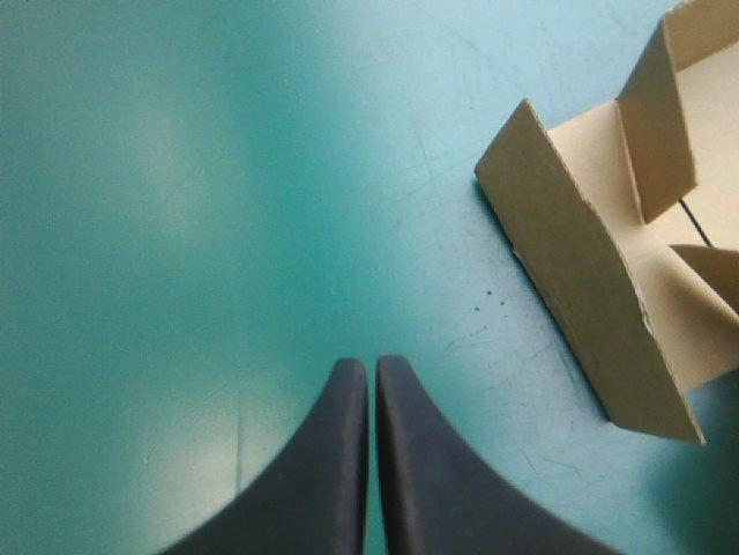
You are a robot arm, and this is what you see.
[request] Estimate the distance between the camera and the spot at pixel <331, 468>. Roughly is fine. Answer in a sentence.
[reply] The picture puts the spot at pixel <331, 468> at a depth of 3 in.
[request] Length of the straight line joining the spot at pixel <584, 117> and the spot at pixel <88, 36>? Roughly is fine. Answer in a sentence.
[reply] The actual distance between the spot at pixel <584, 117> and the spot at pixel <88, 36> is close to 15 in.
[request] What is the depth separation between the spot at pixel <626, 109> and the spot at pixel <88, 36>, the farther of the two? Roughly is fine. Answer in a sentence.
[reply] From the viewpoint, the spot at pixel <88, 36> is farther than the spot at pixel <626, 109> by approximately 4 in.
[request] Can you tell how much farther the camera is from the spot at pixel <142, 20> than from the spot at pixel <584, 117>? Roughly is fine. Answer in a sentence.
[reply] The extra depth of the spot at pixel <142, 20> over the spot at pixel <584, 117> is 3 in.
[request] Measure the spot at pixel <331, 468> to the spot at pixel <142, 20>, straight line. Roughly is fine. Answer in a sentence.
[reply] Taking depth into account, the spot at pixel <331, 468> and the spot at pixel <142, 20> are 19 in apart.
